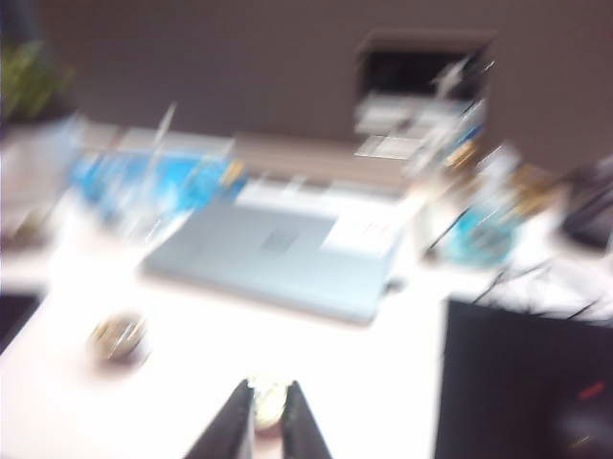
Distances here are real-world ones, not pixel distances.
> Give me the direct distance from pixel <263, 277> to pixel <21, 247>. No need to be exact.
39 centimeters
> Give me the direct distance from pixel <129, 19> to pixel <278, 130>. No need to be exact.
35 centimeters
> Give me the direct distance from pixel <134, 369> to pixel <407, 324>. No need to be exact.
31 centimeters
